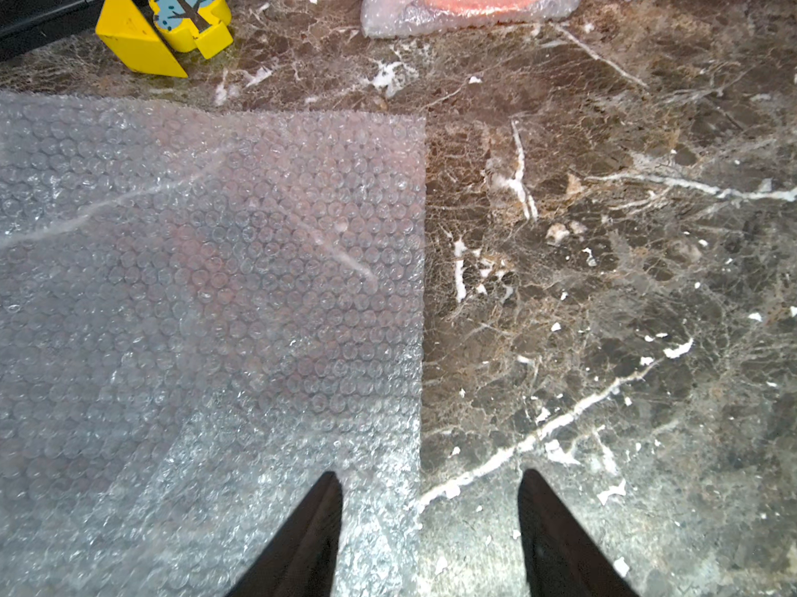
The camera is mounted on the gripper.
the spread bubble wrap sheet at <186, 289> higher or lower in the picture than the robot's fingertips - Higher
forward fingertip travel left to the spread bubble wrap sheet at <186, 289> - 12.9 centimeters
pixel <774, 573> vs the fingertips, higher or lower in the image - Lower
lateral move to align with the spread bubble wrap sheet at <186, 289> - Left by 15.0 centimeters
